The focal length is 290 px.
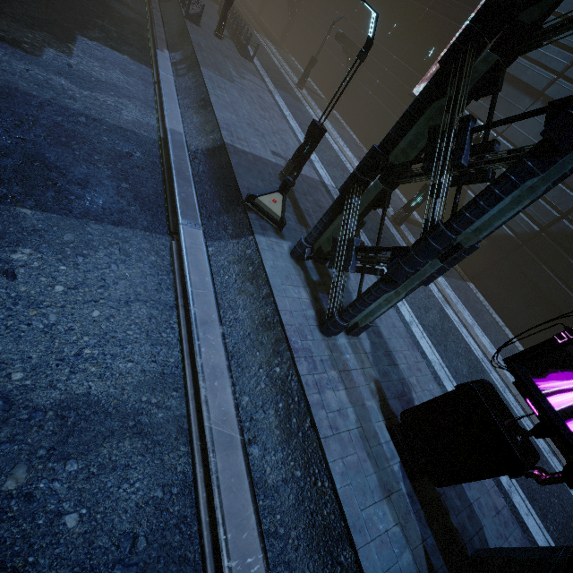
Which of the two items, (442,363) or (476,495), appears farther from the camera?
(442,363)

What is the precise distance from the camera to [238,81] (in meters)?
17.0

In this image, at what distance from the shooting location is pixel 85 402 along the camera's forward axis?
4.83 m

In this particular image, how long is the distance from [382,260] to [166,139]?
30.0 feet

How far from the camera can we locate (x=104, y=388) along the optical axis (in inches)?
201

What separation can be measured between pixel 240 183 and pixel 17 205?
5.84 meters

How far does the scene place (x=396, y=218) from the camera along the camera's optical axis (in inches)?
623

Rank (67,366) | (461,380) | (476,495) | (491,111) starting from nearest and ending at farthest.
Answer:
1. (67,366)
2. (491,111)
3. (476,495)
4. (461,380)

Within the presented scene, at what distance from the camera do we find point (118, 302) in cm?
618

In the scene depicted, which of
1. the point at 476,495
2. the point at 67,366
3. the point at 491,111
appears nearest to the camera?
the point at 67,366

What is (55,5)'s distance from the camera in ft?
42.6

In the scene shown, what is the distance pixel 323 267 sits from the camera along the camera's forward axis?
9.31 meters

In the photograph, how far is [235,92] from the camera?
15.4 meters

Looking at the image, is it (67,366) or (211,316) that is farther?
(211,316)

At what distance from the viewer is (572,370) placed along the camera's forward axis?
431 cm

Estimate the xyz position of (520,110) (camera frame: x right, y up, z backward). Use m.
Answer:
(12.94, 9.72, -15.84)

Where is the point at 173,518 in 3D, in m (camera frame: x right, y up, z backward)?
(-1.79, -3.66, -4.52)

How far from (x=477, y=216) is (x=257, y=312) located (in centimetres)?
502

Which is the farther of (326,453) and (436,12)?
(436,12)

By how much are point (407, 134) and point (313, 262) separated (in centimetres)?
427

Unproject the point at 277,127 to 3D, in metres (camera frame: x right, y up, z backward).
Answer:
(-0.46, 8.65, -15.59)

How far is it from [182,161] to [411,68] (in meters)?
21.6

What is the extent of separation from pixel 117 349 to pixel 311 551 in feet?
16.4
